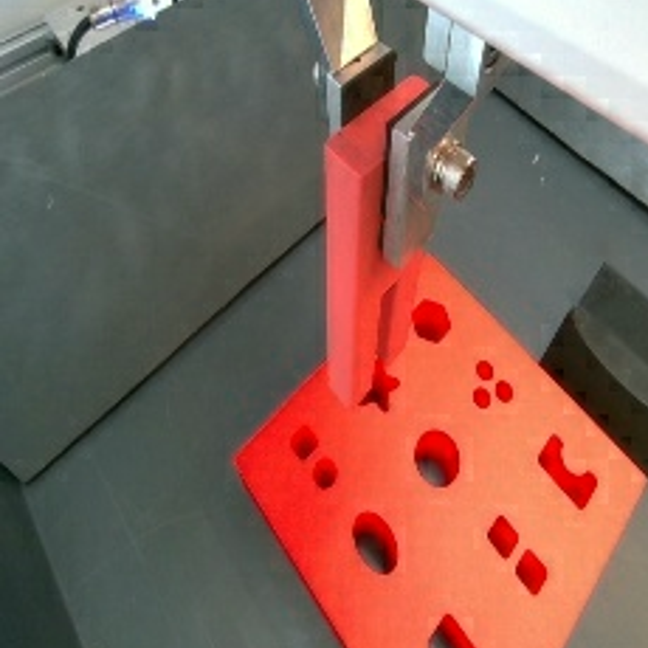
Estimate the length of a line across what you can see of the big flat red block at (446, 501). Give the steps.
Real span ≈ 22.9 cm
Edges: (330, 618), (559, 389)
Span in the image = √((559 − 330)² + (618 − 389)²) = 324 px
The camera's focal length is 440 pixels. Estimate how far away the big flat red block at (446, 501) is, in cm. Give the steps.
Distance = focal length × real span / span in the image = 440 × 22.9 / 324 = 31.1 cm
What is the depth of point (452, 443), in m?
0.354
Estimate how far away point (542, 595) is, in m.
0.304
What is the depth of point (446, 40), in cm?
10.7
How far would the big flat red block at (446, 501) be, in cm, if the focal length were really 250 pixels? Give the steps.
Distance = focal length × real span / span in the image = 250 × 22.9 / 324 = 17.7 cm
